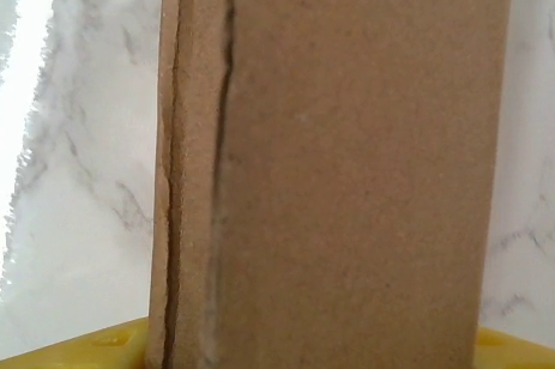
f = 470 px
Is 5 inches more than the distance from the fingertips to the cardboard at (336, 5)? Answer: Yes
